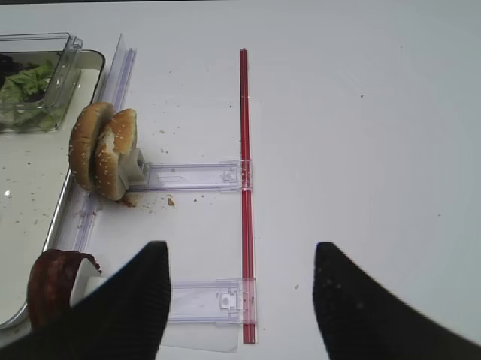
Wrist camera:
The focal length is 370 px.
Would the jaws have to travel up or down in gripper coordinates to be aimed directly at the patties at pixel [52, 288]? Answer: Down
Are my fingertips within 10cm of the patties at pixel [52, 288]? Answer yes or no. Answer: No
